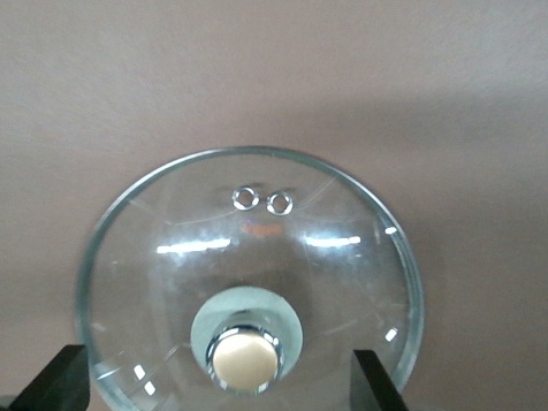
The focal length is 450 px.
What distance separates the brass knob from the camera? 25.5 centimetres
